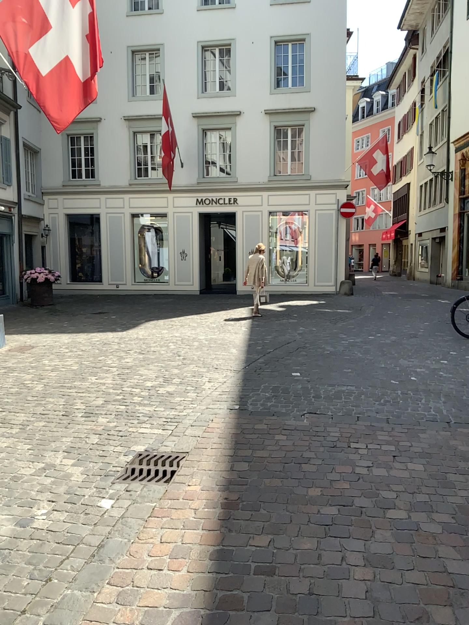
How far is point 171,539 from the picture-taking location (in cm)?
264

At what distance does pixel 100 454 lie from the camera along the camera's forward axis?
379cm

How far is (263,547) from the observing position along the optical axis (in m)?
2.53

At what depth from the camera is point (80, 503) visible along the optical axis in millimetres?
3049

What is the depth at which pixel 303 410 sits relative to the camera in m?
4.75

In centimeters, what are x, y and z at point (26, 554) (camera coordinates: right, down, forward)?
(-101, 118, 253)

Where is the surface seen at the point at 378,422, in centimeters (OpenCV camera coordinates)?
(120, 94, 439)

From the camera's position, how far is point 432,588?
87.1 inches

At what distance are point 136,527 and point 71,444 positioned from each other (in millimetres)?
1393

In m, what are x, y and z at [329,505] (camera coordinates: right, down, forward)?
(0.53, 1.09, 2.93)

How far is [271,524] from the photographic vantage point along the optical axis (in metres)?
2.74

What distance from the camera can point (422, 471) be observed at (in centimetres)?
336

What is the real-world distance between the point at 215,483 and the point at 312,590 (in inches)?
45.7

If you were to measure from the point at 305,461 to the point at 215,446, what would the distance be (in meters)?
0.72

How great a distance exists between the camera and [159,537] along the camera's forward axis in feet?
8.75
